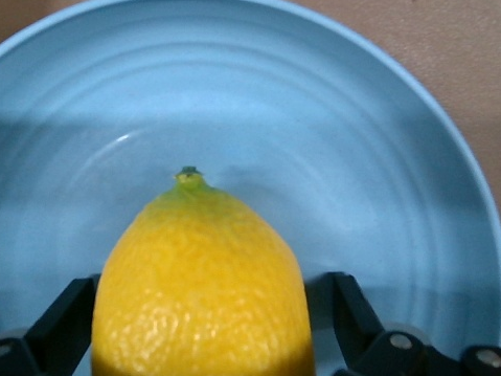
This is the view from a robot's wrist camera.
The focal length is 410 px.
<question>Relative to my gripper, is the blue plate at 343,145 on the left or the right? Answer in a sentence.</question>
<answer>The side of the gripper that the blue plate at 343,145 is on is the right.</answer>
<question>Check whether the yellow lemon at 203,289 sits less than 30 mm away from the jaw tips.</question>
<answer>no</answer>
